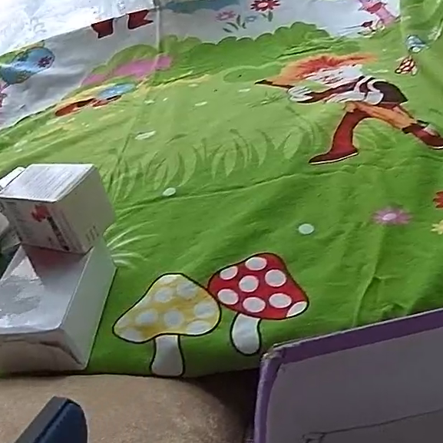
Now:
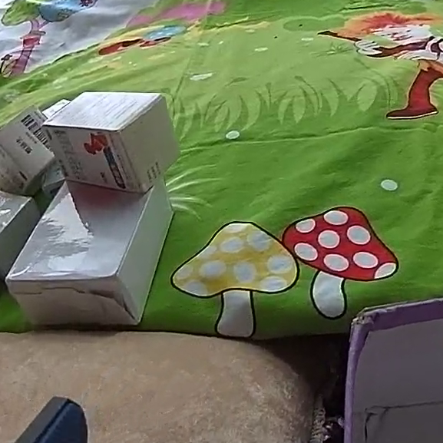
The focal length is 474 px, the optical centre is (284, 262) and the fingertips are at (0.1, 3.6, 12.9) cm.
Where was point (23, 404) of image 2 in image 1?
out of view
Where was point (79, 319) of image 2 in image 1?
[34, 367]
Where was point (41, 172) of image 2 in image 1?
[0, 237]
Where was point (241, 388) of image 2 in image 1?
[167, 419]
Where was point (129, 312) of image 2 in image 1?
[75, 359]
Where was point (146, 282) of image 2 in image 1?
[90, 332]
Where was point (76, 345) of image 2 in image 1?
[31, 388]
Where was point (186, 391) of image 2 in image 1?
[119, 422]
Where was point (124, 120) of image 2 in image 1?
[61, 192]
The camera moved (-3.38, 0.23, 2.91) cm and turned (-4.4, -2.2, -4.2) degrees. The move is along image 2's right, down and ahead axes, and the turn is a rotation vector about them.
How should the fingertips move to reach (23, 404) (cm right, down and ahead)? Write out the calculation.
Match in image 1: out of view, so can't triangulate
Depth ~ 14.8 cm
Right of the camera ~ -9.5 cm
Down from the camera ~ 5.2 cm
From the fingertips = (right, down, depth) - fingertips = (-9.5, 5.2, 14.8) - (0.1, 3.6, 12.9) = (-9.6, 1.6, 1.9) cm
Between the fingers? no
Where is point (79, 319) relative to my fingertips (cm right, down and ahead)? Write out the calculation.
Match in image 1: (34, 367)
Lens distortion: too large to triangulate
Depth ~ 21.7 cm
Right of the camera ~ -10.1 cm
Down from the camera ~ 2.8 cm
From the fingertips = (right, down, depth) - fingertips = (-10.1, 2.8, 21.7) - (0.1, 3.6, 12.9) = (-10.2, -0.8, 8.8) cm
Between the fingers? no
